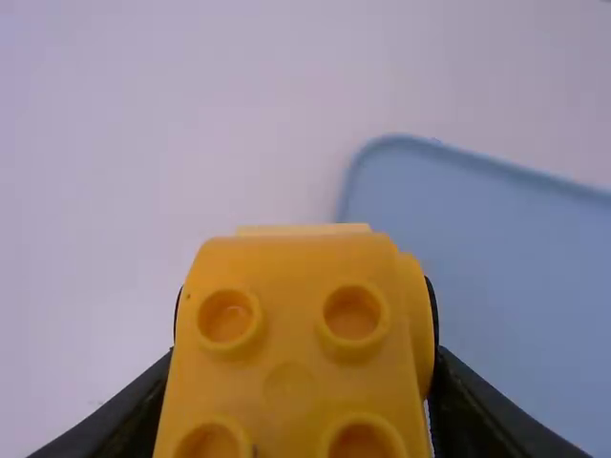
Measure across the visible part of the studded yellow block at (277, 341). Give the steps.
True size ≈ 5.2 cm
Opposite edges: (176, 341), (432, 341)
Size in the image = 432 − 176 = 256 px
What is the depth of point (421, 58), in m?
0.259
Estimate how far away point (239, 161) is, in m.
0.223
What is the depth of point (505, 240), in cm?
21.5
